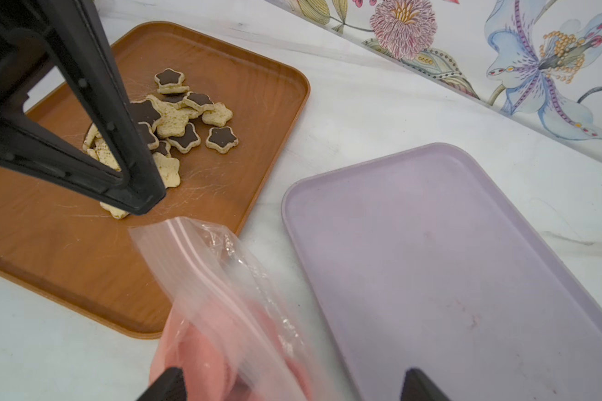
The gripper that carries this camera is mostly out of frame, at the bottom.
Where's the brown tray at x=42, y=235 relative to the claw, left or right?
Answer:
left
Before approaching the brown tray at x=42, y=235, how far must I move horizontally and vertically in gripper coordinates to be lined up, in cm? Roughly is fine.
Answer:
left 19, down 3
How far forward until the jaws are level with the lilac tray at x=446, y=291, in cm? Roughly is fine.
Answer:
14
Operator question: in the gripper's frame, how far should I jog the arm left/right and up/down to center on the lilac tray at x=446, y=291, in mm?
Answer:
right 126, down 80
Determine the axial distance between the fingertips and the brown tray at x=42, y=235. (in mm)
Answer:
139
